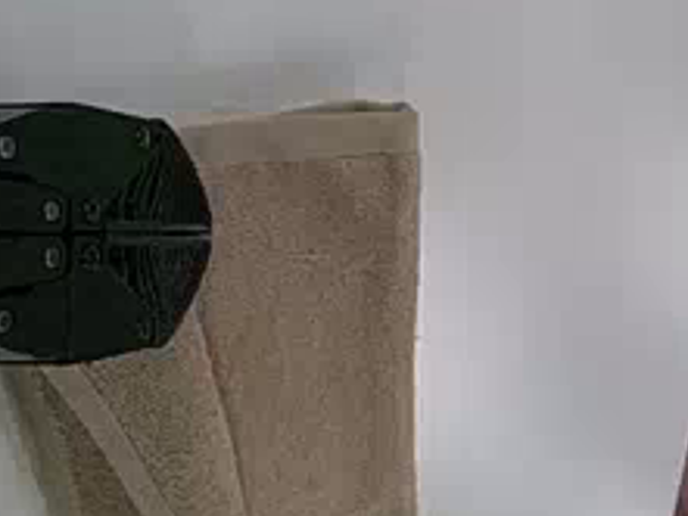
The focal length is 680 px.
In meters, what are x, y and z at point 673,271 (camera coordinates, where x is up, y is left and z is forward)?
(-0.011, -0.248, 0.479)

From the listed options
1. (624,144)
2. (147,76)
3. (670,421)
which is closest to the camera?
(147,76)

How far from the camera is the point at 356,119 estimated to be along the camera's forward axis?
0.244 m

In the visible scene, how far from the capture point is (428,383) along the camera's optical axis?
35.0cm

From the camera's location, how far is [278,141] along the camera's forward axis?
0.784ft

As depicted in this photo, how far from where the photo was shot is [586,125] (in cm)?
35.8

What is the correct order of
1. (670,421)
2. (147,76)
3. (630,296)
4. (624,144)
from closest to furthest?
(147,76) → (624,144) → (630,296) → (670,421)

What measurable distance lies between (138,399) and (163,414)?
1.2 cm

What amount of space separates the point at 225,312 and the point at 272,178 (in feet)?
0.171

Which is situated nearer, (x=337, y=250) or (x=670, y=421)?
(x=337, y=250)

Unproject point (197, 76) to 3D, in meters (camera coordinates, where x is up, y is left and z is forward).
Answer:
(0.060, 0.047, 0.229)

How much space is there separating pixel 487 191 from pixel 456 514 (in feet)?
0.664

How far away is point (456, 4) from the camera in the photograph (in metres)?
0.279

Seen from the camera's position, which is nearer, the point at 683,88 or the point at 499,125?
the point at 499,125

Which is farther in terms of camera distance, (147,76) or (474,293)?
(474,293)

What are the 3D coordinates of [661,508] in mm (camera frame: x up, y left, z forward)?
(-240, -302, 614)

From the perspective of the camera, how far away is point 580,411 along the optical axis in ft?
1.500

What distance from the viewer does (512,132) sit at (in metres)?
0.324

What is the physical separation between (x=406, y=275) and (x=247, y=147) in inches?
3.45

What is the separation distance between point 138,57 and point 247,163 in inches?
1.88

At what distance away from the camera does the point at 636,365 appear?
0.489m

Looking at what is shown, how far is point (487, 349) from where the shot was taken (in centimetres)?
37.0

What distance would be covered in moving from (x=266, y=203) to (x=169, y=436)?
90 mm
